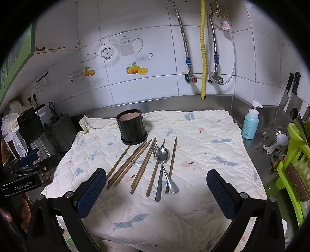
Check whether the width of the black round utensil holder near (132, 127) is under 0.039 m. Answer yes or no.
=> no
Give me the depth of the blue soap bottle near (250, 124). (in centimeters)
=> 36.3 cm
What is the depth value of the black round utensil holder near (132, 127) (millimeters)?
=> 427 mm
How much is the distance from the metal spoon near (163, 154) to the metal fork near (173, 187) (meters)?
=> 0.111 m
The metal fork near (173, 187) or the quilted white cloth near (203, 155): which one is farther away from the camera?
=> the quilted white cloth
